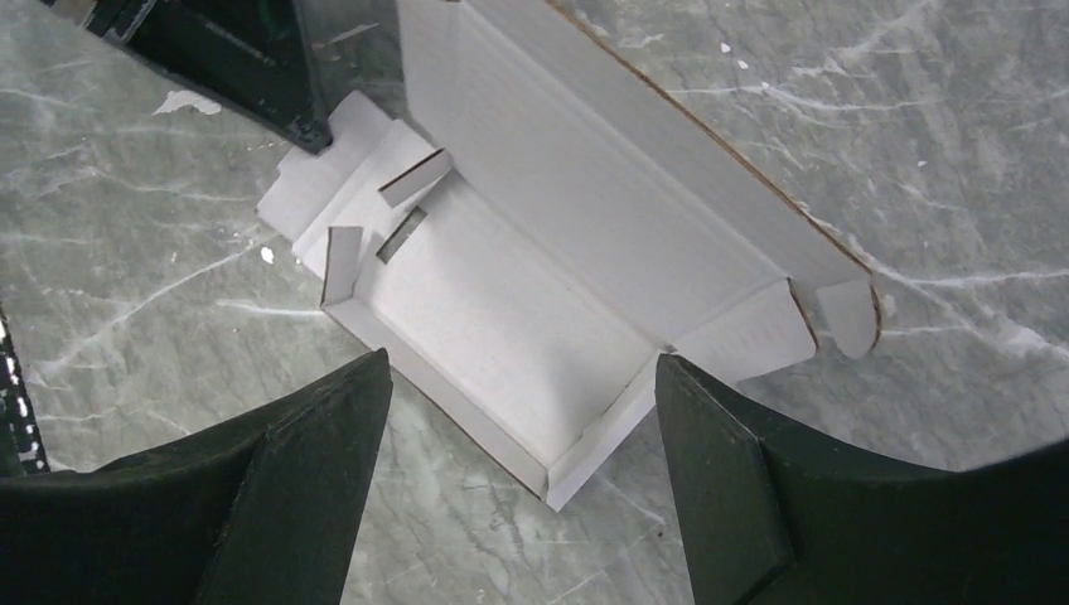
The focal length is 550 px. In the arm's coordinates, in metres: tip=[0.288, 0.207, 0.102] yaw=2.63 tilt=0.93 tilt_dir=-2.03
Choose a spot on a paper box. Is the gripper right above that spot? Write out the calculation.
Paper box: at (562, 245)
Where the gripper would land: (547, 354)
Gap right in the picture ≈ 0.007 m
Gap up in the picture ≈ 0.046 m
Picture right, in the arm's axes = (cos(yaw), sin(yaw)) = (cos(2.63), sin(2.63)) = (-0.872, 0.490)
Picture up, in the arm's axes = (-sin(yaw), cos(yaw)) = (-0.490, -0.872)
Move = gap right * picture right + gap up * picture up = 0.007 * (-0.872, 0.490) + 0.046 * (-0.490, -0.872) = (-0.029, -0.037) m
New position = tip + move = (0.288, 0.207) + (-0.029, -0.037) = (0.259, 0.170) m
Length of the move = sqrt((-0.029)^2 + (-0.037)^2) = 0.047 m
Lined up (within 0.02 m)? 0.047 >= 0.02, so no
